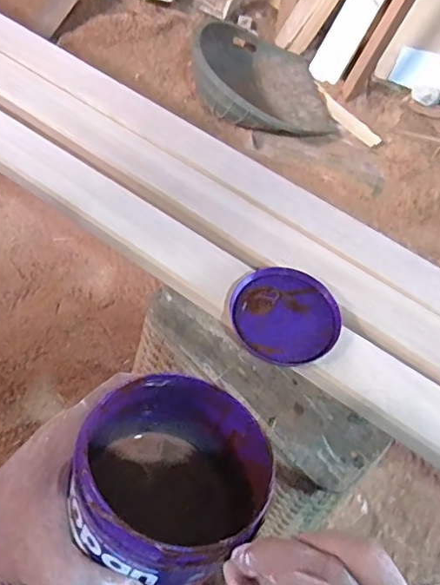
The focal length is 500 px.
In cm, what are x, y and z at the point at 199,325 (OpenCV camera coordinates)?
(-2.2, 3.5, 53.6)

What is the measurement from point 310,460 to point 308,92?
1.277 meters

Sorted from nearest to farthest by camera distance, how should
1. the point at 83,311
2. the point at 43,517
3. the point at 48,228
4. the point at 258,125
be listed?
the point at 43,517 < the point at 83,311 < the point at 48,228 < the point at 258,125

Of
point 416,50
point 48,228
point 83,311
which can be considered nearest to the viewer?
point 83,311

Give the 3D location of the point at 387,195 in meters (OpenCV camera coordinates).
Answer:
(0.427, -0.248, 1.301)

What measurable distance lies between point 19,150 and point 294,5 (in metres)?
1.329

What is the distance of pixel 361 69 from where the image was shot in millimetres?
1446

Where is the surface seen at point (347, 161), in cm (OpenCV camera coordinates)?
(34.0, -35.0, 135.5)

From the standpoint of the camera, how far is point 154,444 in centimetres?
35.8

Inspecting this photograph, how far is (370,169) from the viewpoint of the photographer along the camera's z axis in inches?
53.14

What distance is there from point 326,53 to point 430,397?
134.2 cm

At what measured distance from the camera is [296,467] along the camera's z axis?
0.470 meters

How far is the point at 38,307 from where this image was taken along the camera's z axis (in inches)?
40.78

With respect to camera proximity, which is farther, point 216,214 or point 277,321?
point 216,214

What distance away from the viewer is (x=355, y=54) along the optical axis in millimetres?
1471

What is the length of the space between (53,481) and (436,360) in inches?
14.95

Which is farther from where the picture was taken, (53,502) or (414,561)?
(414,561)

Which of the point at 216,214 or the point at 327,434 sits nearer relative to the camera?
the point at 327,434

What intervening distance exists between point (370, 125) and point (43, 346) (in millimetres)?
1091

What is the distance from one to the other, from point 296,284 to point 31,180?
34.4cm

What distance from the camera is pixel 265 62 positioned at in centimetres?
152.4

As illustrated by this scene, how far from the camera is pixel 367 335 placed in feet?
1.728

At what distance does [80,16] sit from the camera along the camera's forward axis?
1.612 m
